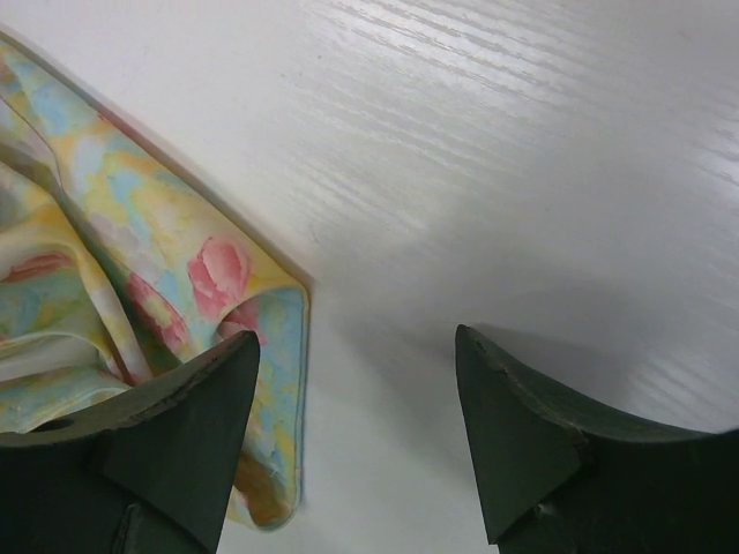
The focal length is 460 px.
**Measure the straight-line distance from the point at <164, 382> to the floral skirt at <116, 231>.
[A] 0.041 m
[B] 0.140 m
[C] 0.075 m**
[B] 0.140 m

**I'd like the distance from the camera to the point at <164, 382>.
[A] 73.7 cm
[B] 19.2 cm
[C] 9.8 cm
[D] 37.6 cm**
[C] 9.8 cm

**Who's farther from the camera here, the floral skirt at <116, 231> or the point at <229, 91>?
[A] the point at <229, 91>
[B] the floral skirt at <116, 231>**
[B] the floral skirt at <116, 231>

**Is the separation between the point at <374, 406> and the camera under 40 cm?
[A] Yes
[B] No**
[A] Yes

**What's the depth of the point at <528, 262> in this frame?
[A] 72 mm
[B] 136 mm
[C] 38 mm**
[B] 136 mm

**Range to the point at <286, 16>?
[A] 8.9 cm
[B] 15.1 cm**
[B] 15.1 cm

